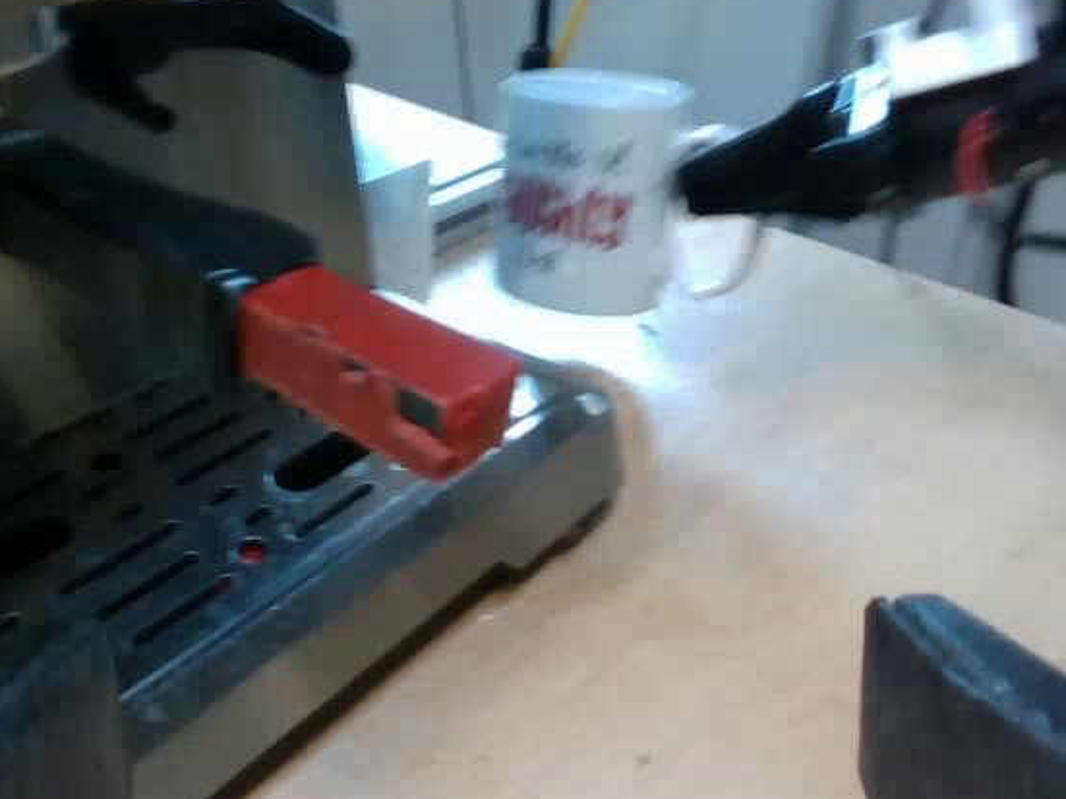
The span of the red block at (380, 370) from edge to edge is one inch.
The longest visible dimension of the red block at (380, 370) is two inches.
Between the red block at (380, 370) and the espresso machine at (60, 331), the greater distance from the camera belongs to the espresso machine.
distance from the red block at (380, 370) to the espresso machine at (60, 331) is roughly ten inches
